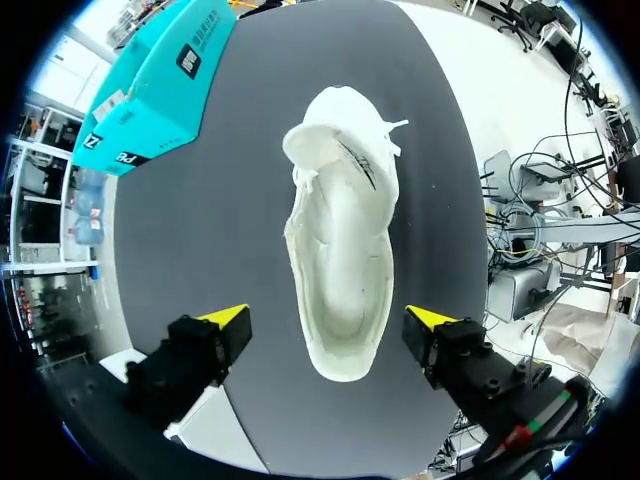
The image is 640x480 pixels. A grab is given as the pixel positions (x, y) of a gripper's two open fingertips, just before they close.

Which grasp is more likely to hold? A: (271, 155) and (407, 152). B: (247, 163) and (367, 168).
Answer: A

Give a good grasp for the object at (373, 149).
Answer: [[279, 227], [397, 212]]

